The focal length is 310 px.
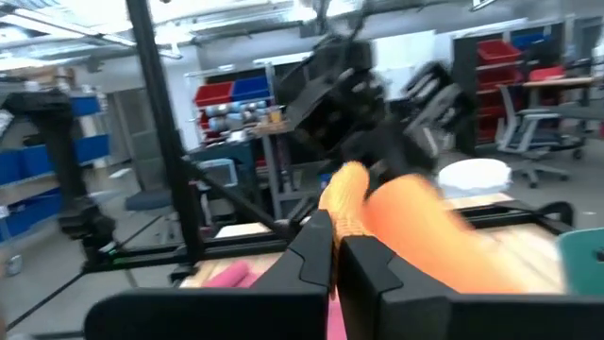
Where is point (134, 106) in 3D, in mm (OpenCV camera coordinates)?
(-1920, -739, 3448)

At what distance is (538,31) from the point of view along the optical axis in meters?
3.850

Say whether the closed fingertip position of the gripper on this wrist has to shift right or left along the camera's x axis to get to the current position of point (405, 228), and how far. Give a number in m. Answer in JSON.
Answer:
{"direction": "right", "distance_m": 0.042}

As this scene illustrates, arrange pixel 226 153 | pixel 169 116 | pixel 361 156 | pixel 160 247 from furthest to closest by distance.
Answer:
pixel 226 153 → pixel 160 247 → pixel 169 116 → pixel 361 156

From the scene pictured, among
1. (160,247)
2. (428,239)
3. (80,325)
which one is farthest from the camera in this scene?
(80,325)

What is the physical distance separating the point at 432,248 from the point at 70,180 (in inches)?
29.23

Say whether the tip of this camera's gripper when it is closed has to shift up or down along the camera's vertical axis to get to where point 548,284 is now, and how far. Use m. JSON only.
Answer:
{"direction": "down", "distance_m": 0.146}

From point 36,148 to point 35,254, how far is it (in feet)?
3.500

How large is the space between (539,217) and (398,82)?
4011 millimetres

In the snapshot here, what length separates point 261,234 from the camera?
722 millimetres

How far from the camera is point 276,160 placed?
8.609 feet

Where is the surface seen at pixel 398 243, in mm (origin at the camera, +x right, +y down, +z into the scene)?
(48, 36, 155)

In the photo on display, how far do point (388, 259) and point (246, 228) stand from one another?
2.494ft

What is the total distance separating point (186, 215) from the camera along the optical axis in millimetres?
655

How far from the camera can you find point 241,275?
56.4 centimetres

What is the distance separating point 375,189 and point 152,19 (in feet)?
1.947

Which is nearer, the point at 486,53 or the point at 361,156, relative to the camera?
the point at 361,156

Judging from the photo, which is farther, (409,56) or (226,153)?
(409,56)

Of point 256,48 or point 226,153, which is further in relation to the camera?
point 256,48

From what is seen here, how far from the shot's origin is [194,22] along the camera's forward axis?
4.304m

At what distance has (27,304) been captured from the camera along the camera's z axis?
215.0 centimetres

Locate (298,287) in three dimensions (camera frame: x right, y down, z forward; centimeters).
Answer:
(-0.1, 2.2, 5.8)

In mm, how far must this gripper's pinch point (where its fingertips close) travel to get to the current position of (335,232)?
20

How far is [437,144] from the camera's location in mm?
242

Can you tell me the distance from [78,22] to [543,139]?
536.0 cm

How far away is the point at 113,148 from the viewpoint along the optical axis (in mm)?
3588

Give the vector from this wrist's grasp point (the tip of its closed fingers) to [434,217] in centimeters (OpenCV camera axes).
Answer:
(5.8, 0.6, 5.0)
